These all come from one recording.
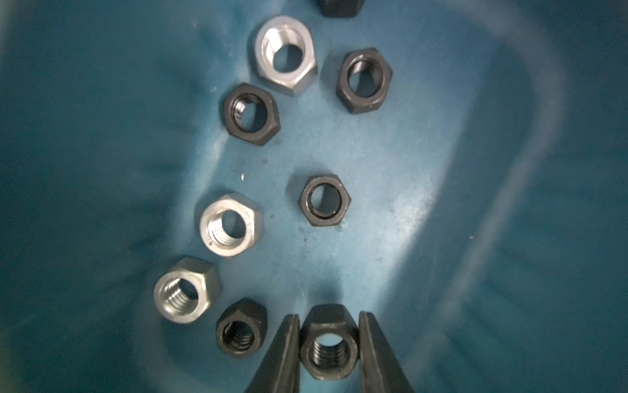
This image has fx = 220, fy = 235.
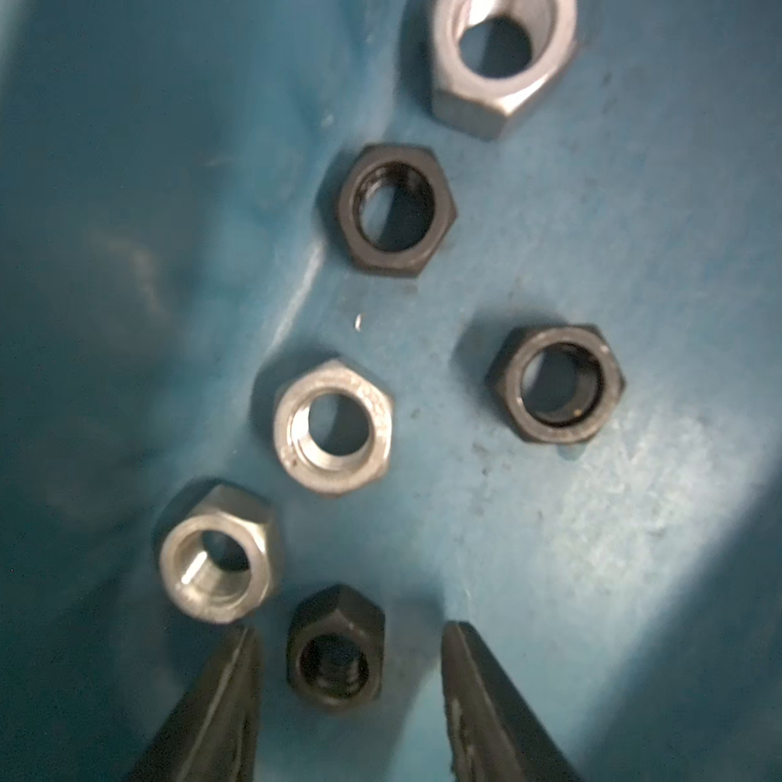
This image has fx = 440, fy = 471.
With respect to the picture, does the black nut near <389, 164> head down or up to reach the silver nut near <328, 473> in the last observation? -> Down.
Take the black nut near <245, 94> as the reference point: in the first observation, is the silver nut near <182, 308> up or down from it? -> Down.
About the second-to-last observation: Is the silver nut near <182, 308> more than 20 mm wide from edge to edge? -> Yes.
